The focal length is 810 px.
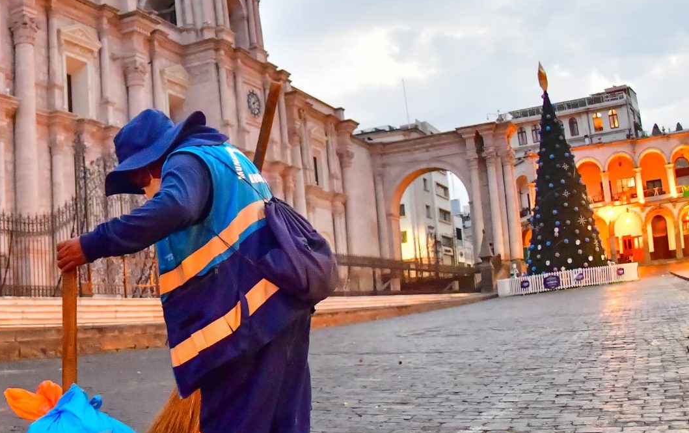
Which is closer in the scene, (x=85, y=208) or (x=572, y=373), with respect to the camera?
(x=572, y=373)

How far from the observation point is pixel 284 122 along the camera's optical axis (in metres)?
32.3

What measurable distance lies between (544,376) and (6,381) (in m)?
5.08

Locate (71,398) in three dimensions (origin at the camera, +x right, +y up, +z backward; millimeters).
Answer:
(-838, -554, -2403)

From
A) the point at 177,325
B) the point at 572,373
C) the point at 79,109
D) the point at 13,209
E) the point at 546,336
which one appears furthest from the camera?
the point at 79,109

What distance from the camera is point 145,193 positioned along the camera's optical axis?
3.11 metres

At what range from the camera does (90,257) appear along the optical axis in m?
2.55

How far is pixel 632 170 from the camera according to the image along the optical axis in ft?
228

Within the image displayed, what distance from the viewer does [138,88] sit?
964 inches

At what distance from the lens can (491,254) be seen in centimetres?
3756

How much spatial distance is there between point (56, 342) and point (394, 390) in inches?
251

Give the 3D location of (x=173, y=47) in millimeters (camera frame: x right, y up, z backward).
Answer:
(-5906, 5778, -26976)

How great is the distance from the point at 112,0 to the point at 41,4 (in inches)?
161

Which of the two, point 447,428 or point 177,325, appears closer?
point 177,325

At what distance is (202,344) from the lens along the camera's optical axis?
2627mm

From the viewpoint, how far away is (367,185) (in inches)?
1593

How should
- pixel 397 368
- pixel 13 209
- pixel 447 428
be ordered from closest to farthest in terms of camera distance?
1. pixel 447 428
2. pixel 397 368
3. pixel 13 209

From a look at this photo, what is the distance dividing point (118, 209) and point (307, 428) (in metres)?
18.9

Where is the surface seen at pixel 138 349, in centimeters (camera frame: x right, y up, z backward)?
(-333, -213, -1274)

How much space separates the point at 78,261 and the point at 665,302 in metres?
15.0

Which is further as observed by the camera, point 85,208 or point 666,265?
point 666,265

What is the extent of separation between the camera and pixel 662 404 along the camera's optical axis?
202 inches

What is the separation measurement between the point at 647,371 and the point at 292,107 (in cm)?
2770
